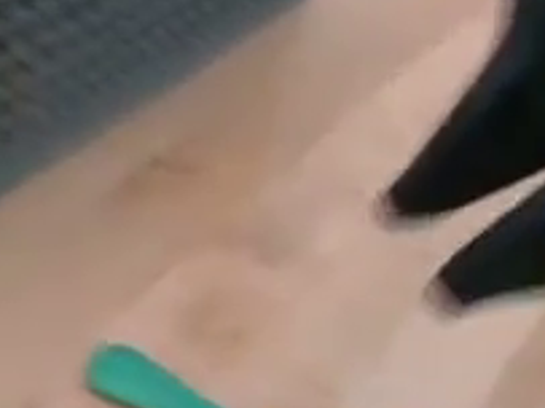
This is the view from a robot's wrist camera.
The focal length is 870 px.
The depth at the surface at (457, 55) is 52.1 centimetres.
The depth of the surface at (293, 197) is 41.8 centimetres.
In this photo, of the surface at (420, 38) and the surface at (173, 97), the one closer to the camera is the surface at (173, 97).
The z-distance from the camera to the surface at (492, 280) is 20.7 centimetres.
